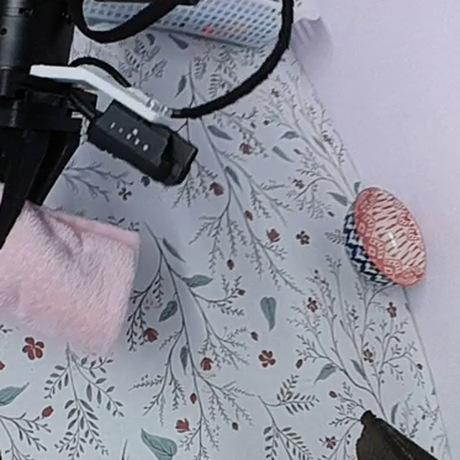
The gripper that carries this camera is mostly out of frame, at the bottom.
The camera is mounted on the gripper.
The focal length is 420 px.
Along the gripper's pointing direction, would the pink towel @ (x=62, y=274) lie beyond a 4 in advance? (yes/no) Yes.
Does aligning the hand with the pink towel @ (x=62, y=274) involve moving right? (yes/no) No.
